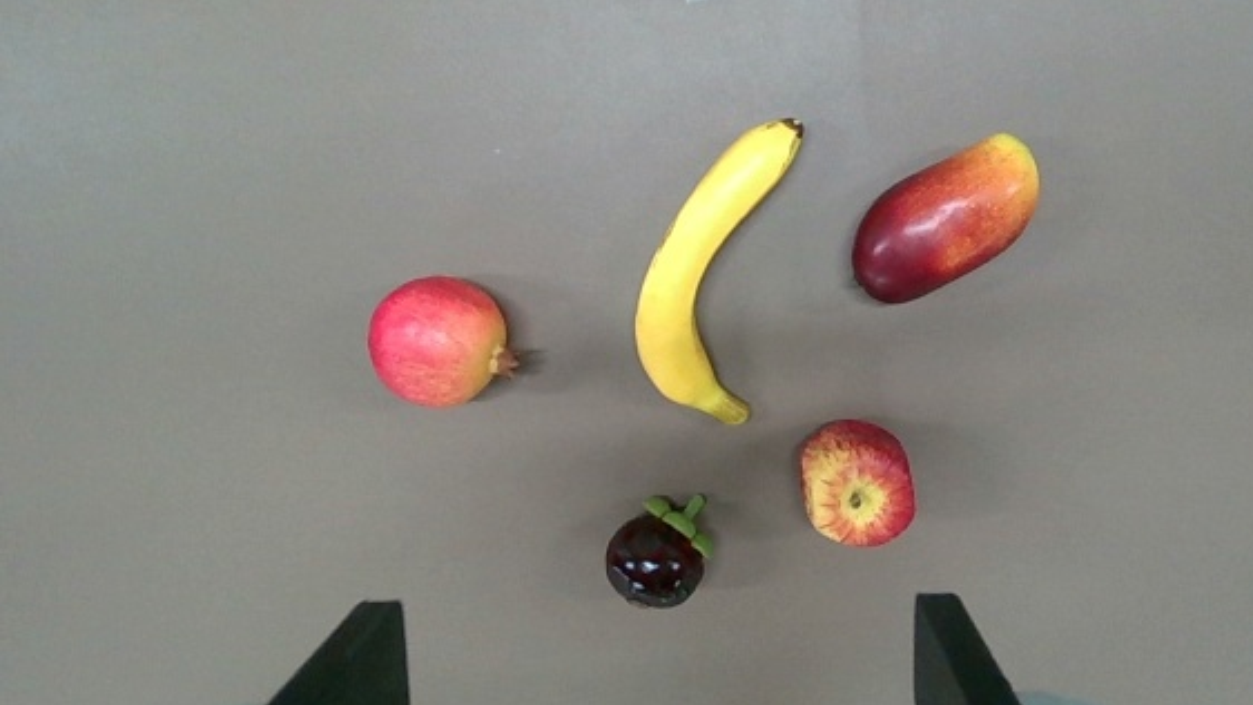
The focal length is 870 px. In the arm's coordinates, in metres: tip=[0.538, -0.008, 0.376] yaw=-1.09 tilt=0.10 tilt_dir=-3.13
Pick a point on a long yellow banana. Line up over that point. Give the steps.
Long yellow banana: pixel (754, 159)
Where the gripper would land: (732, 280)
Error right in the image ≈ 0.015 m
Error up in the image ≈ 0.074 m
Image right, in the arm's axes = (cos(yaw), sin(yaw)) = (cos(-1.09), sin(-1.09)) = (0.462, -0.887)
Image up, in the arm's axes = (-sin(yaw), cos(yaw)) = (0.887, 0.462)
Move = error right × image right + error up × image up = 0.015 × (0.462, -0.887) + 0.074 × (0.887, 0.462) = (0.073, 0.021) m
New position = tip + move = (0.538, -0.008) + (0.073, 0.021) = (0.611, 0.013) m
Length of the move = √(0.073² + 0.021²) = 0.076 m
Already lined up (within 0.02 m)? 0.076 ≥ 0.02, so no
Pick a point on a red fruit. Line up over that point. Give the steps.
Red fruit: pixel (438, 349)
Where the gripper would land: (732, 280)
Error right in the image ≈ -0.164 m
Error up in the image ≈ -0.025 m
Image right, in the arm's axes = (cos(yaw), sin(yaw)) = (cos(-1.09), sin(-1.09)) = (0.462, -0.887)
Image up, in the arm's axes = (-sin(yaw), cos(yaw)) = (0.887, 0.462)
Move = error right × image right + error up × image up = -0.164 × (0.462, -0.887) + (-0.025) × (0.887, 0.462) = (-0.098, 0.134) m
New position = tip + move = (0.538, -0.008) + (-0.098, 0.134) = (0.440, 0.126) m
Length of the move = √((-0.098)² + 0.134²) = 0.166 m
Already lined up (within 0.02 m)? 0.166 ≥ 0.02, so no
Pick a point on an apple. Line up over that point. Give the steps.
Apple: pixel (859, 494)
Where the gripper would land: (732, 280)
Error right in the image ≈ 0.072 m
Error up in the image ≈ -0.115 m
Image right, in the arm's axes = (cos(yaw), sin(yaw)) = (cos(-1.09), sin(-1.09)) = (0.462, -0.887)
Image up, in the arm's axes = (-sin(yaw), cos(yaw)) = (0.887, 0.462)
Move = error right × image right + error up × image up = 0.072 × (0.462, -0.887) + (-0.115) × (0.887, 0.462) = (-0.069, -0.117) m
New position = tip + move = (0.538, -0.008) + (-0.069, -0.117) = (0.469, -0.125) m
Length of the move = √((-0.069)² + (-0.117)²) = 0.136 m
Already lined up (within 0.02 m)? 0.136 ≥ 0.02, so no
